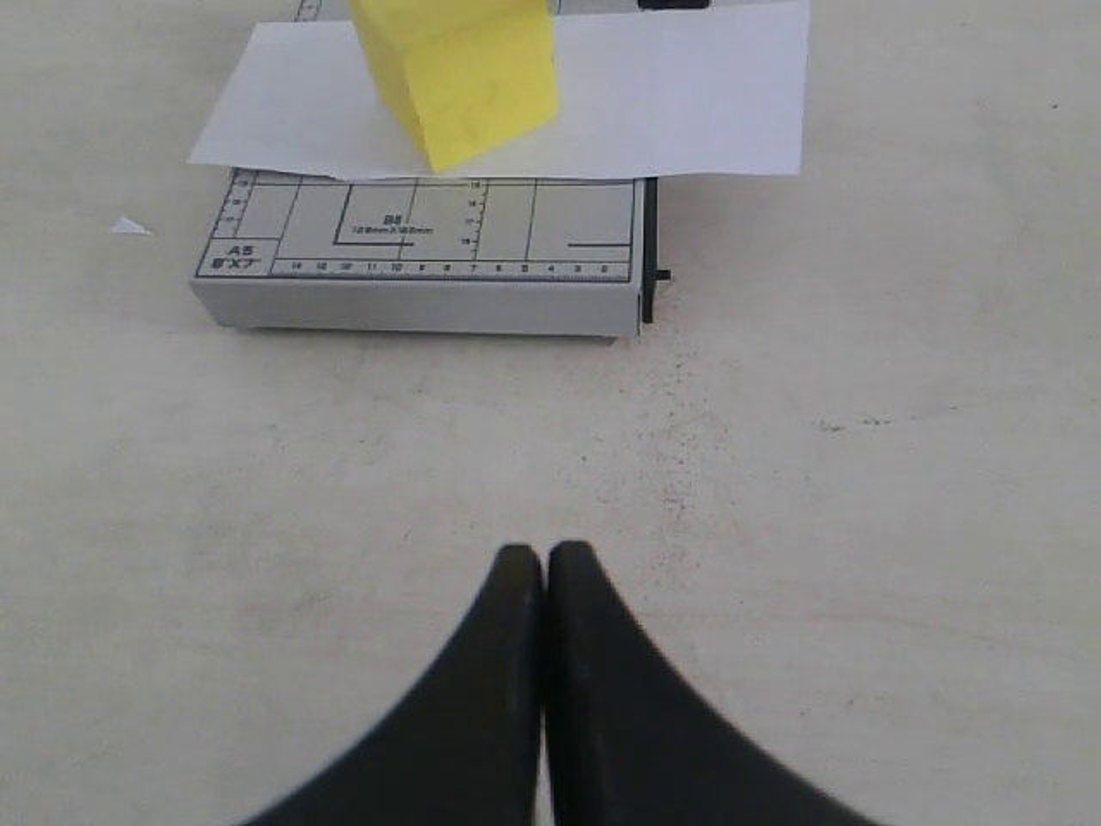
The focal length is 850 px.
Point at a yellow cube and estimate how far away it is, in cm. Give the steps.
Pixel: (465, 73)
Opposite edges: (377, 87), (557, 74)
Size in pixels = sqrt((557 - 377)**2 + (87 - 74)**2) = 180 px
Real size ~ 7.5 cm
Depth = focal length * real size / size in pixels = 850 * 7.5 / 180 = 35.4 cm
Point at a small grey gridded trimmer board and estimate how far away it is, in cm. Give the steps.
Pixel: (522, 257)
Opposite edges: (422, 330), (426, 179)
Size in pixels = sqrt((426 - 422)**2 + (330 - 179)**2) = 151 px
Real size ~ 6.3 cm
Depth = focal length * real size / size in pixels = 850 * 6.3 / 151 = 35.5 cm
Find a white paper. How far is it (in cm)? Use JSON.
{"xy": [671, 93], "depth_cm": 36.2}
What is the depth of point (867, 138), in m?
0.390
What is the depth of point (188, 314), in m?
0.376
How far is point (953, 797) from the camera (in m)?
0.248
